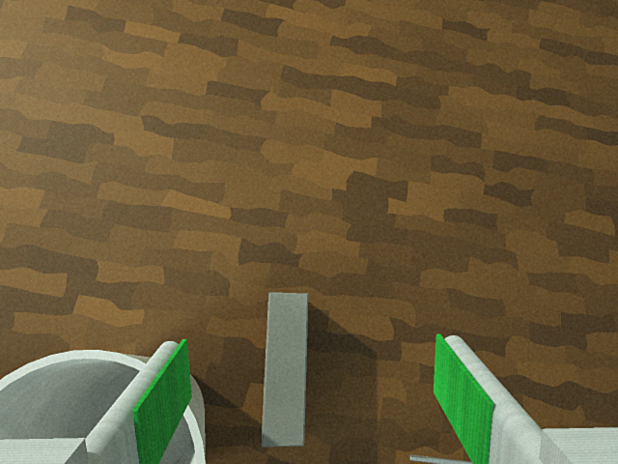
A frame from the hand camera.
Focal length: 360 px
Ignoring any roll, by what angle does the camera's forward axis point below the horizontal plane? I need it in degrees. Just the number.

76

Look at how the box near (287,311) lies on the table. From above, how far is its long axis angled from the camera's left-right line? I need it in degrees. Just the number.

88

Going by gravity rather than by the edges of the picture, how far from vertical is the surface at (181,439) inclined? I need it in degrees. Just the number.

90

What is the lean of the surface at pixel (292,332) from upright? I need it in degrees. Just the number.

90

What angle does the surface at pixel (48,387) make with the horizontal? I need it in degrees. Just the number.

80

